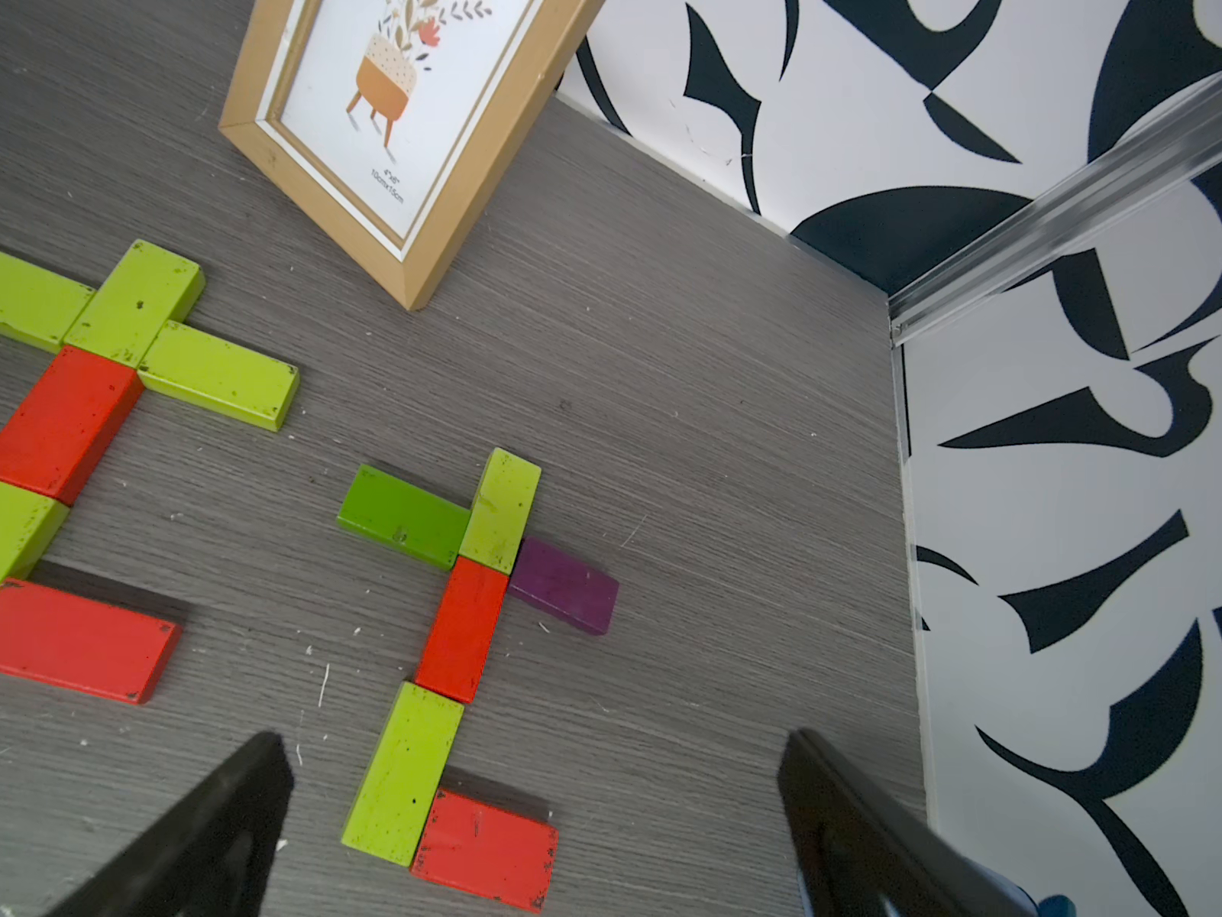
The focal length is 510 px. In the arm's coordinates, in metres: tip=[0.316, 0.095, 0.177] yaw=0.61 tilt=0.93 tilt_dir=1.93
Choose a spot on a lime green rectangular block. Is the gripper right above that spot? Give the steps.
Lime green rectangular block: pixel (396, 794)
Where the gripper would land: (436, 728)
Error right in the picture ≈ -0.015 m
Error up in the picture ≈ -0.023 m
Picture right, in the arm's axes = (cos(yaw), sin(yaw)) = (cos(0.61), sin(0.61)) = (0.820, 0.573)
Picture up, in the arm's axes = (-sin(yaw), cos(yaw)) = (-0.573, 0.820)
Move = error right · picture right + error up · picture up = -0.015 · (0.820, 0.573) + (-0.023) · (-0.573, 0.820) = (0.001, -0.027) m
New position = tip + move = (0.316, 0.095) + (0.001, -0.027) = (0.317, 0.068) m
Length of the move = √(0.001² + (-0.027)²) = 0.027 m
Lined up (within 0.02 m)? 0.027 ≥ 0.02, so no
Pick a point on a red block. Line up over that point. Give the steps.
Red block: pixel (44, 635)
Where the gripper would land: (436, 728)
Error right in the picture ≈ -0.149 m
Error up in the picture ≈ 0.029 m
Picture right, in the arm's axes = (cos(yaw), sin(yaw)) = (cos(0.61), sin(0.61)) = (0.820, 0.573)
Picture up, in the arm's axes = (-sin(yaw), cos(yaw)) = (-0.573, 0.820)
Move = error right · picture right + error up · picture up = -0.149 · (0.820, 0.573) + 0.029 · (-0.573, 0.820) = (-0.139, -0.062) m
New position = tip + move = (0.316, 0.095) + (-0.139, -0.062) = (0.177, 0.033) m
Length of the move = √((-0.139)² + (-0.062)²) = 0.152 m
Lined up to begin with (within 0.02 m)? 0.152 ≥ 0.02, so no
